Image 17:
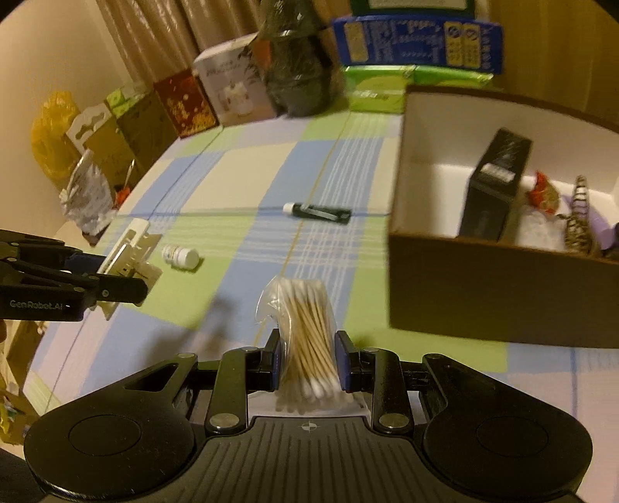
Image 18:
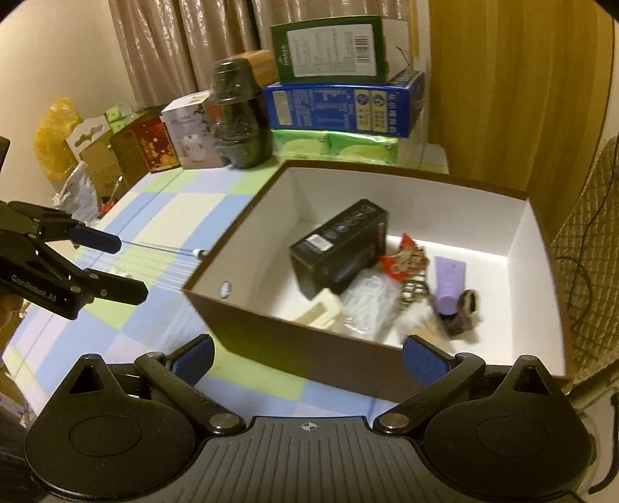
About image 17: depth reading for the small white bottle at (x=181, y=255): 12.9 inches
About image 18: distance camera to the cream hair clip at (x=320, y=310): 11.9 inches
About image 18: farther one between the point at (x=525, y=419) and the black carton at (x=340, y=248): The black carton at (x=340, y=248)
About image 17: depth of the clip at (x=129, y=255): 7.9 inches
